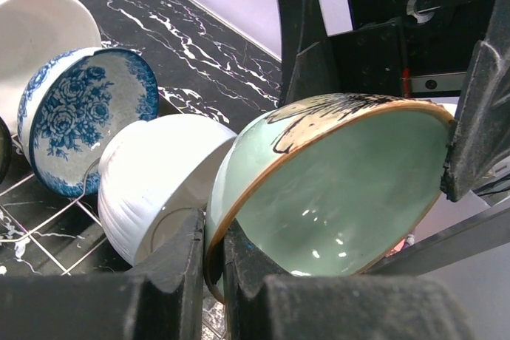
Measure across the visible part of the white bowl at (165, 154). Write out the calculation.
Physical size ≈ 9.5 cm
Edges: (102, 225), (213, 120)
Apparent size = sqrt((213 - 102)^2 + (225 - 120)^2) = 153 px
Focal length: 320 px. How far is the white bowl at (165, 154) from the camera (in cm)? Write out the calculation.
Depth = focal length * physical size / apparent size = 320 * 9.5 / 153 = 19.9 cm
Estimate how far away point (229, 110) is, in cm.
45.3
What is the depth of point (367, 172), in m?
0.163
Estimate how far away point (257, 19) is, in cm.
61.9
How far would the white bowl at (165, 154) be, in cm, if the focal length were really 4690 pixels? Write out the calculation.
Depth = focal length * physical size / apparent size = 4690 * 9.5 / 153 = 291.2 cm
